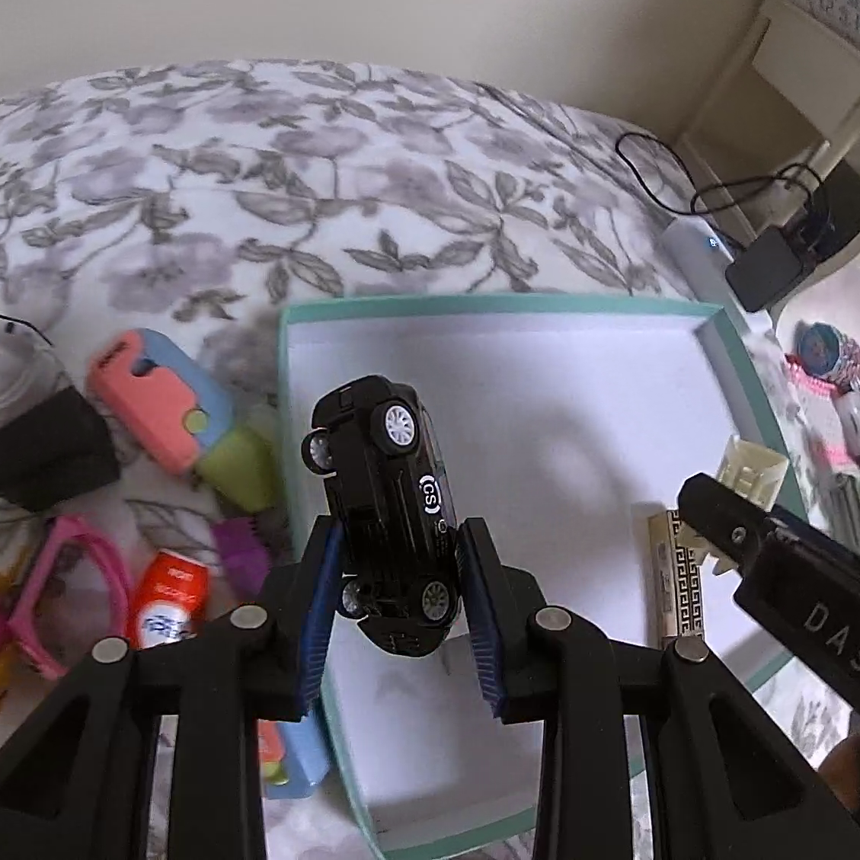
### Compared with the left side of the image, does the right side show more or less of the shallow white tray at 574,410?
more

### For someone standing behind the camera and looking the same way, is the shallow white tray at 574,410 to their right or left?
right

